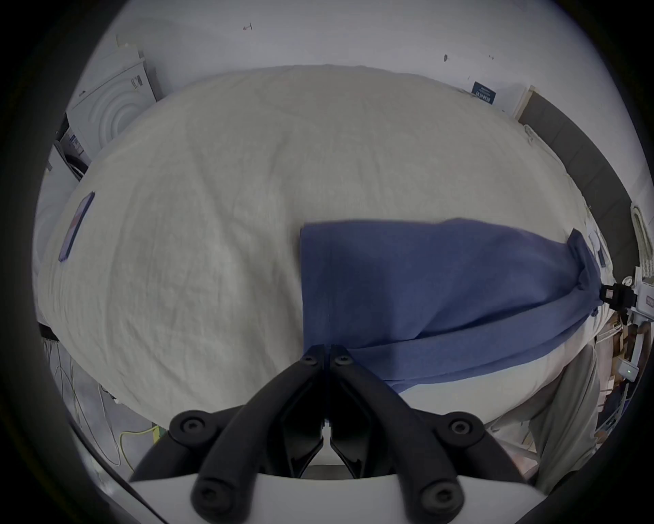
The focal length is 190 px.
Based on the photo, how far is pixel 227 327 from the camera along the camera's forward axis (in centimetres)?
12.0

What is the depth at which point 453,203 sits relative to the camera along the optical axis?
0.586 feet

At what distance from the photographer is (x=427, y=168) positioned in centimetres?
20.0

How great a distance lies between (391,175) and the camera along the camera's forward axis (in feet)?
0.616

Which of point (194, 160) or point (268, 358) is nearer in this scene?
point (268, 358)

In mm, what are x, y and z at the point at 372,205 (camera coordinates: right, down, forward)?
(40, -52, 168)

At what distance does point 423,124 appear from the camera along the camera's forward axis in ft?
0.846

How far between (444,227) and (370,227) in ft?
0.241

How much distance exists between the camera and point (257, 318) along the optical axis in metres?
0.123

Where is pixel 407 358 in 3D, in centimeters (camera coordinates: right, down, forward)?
(5.4, 6.5, 11.3)

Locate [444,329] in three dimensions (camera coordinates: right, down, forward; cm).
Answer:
(9.0, 5.2, 12.7)

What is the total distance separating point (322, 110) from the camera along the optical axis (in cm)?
25.1

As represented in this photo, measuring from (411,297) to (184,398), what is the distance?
0.631 feet

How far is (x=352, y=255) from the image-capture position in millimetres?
140

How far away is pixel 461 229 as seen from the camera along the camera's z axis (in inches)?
6.07

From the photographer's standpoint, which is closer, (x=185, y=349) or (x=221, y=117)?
(x=185, y=349)

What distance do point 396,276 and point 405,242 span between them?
0.030 metres

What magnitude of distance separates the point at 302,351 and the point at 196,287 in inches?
3.81

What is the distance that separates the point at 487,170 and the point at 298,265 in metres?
0.333

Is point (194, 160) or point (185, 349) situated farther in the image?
point (194, 160)

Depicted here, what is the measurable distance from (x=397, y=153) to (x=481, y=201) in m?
0.126

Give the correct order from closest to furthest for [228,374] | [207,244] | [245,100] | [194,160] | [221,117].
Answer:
[228,374]
[207,244]
[194,160]
[221,117]
[245,100]

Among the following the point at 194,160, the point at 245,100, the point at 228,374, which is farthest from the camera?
the point at 245,100
